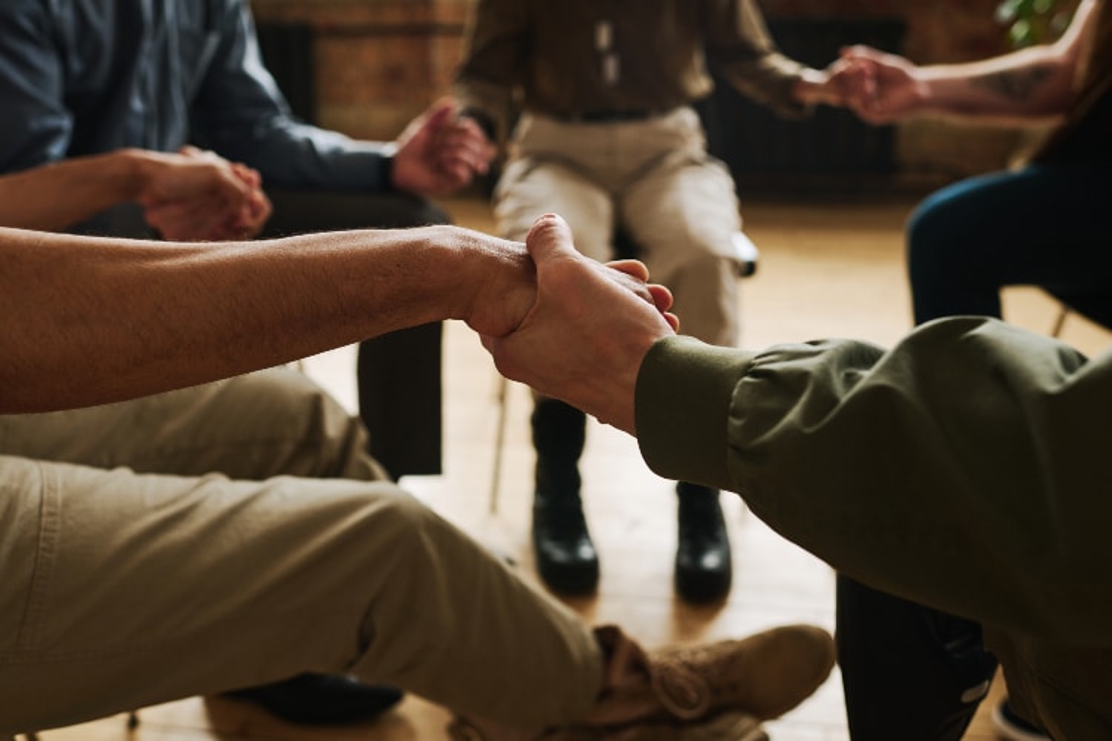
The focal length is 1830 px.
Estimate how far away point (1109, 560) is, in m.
1.381
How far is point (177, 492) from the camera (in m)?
1.752
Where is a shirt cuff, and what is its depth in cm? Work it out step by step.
Location: (688, 408)
Edges: (685, 480), (691, 338)
Apparent size = sqrt((691 - 685)**2 + (480 - 338)**2) = 142 px
Actual size ~ 11.8 cm
Distance = focal length * actual size / apparent size = 1830 * 11.8 / 142 = 152.1 cm
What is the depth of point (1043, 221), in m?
2.242
